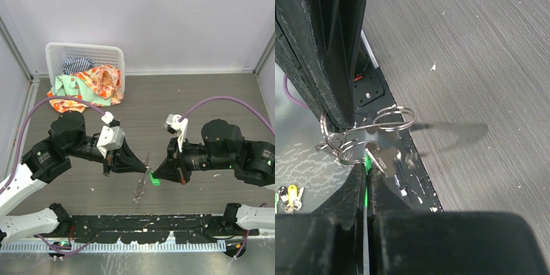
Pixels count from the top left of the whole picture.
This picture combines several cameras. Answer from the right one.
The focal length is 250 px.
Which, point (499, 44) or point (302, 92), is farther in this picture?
point (499, 44)

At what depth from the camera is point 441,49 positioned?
0.516 metres

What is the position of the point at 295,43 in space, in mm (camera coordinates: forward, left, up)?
(98, 49, 40)

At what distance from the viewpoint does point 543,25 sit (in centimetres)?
47.2

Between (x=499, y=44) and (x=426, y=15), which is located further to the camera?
(x=426, y=15)

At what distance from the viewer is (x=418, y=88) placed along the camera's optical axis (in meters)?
0.512

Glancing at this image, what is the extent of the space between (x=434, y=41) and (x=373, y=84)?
0.153 metres

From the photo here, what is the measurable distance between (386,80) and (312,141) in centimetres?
22.3

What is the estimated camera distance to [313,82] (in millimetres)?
108

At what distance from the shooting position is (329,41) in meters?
0.110

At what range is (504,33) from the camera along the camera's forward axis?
0.488 metres

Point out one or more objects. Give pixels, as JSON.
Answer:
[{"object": "keyring", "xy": [339, 144]}]

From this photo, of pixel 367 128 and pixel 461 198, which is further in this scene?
pixel 367 128

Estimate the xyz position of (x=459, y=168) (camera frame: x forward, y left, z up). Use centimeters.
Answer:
(45.8, -8.1, -5.6)

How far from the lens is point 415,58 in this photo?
1.729 ft

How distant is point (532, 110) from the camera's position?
448mm

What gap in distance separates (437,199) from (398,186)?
0.077m

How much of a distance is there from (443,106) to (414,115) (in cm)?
5.8
